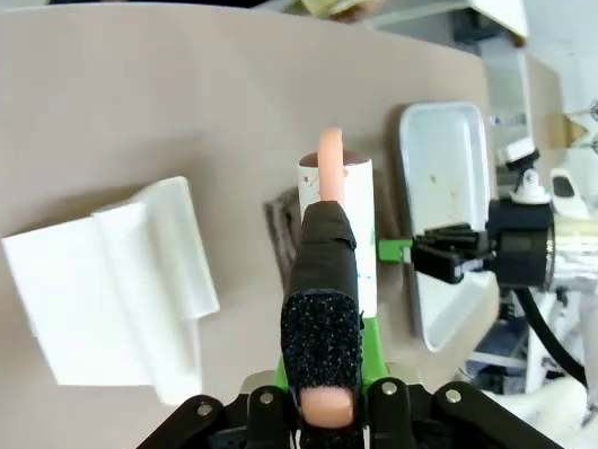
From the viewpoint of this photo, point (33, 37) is 20.9 cm away.
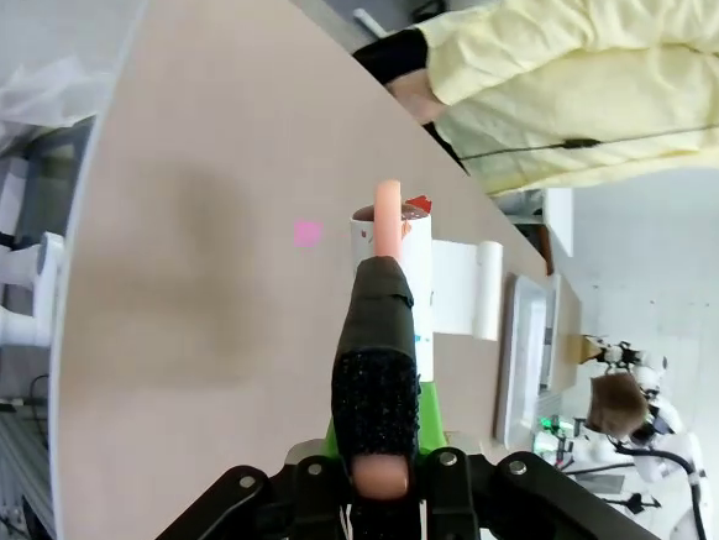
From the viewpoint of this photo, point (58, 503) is 17.8 cm away.
